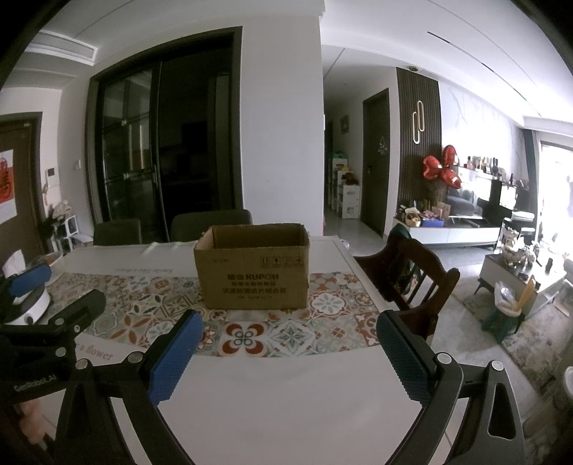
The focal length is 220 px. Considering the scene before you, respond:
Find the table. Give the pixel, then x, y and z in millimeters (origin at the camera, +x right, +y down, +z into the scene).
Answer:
(286, 401), at (-5, 226, 266)

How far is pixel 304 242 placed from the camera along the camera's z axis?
48.8cm

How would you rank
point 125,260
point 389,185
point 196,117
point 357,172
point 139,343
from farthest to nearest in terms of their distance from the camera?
1. point 357,172
2. point 389,185
3. point 196,117
4. point 125,260
5. point 139,343

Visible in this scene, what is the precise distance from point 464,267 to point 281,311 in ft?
8.62

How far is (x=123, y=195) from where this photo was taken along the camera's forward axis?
156.2 cm

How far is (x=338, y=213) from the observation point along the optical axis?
382.9 centimetres

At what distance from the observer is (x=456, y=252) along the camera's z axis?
236.6 cm

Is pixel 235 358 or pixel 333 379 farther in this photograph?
pixel 235 358

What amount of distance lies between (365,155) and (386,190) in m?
0.93

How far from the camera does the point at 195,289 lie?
0.54 metres

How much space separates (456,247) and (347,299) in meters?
3.00

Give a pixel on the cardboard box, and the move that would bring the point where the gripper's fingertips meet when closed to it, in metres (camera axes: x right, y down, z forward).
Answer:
(253, 266), offset (-0.072, 0.002, 0.292)

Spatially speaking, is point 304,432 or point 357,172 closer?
point 304,432

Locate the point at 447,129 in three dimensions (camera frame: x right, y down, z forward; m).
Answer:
(2.074, -1.542, 2.042)

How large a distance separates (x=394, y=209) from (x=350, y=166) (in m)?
1.70

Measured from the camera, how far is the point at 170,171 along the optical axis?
5.107 ft

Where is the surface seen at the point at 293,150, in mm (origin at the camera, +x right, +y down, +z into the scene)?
(25, -677, 1461)

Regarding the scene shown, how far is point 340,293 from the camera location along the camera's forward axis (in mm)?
523

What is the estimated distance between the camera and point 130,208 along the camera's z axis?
5.296ft
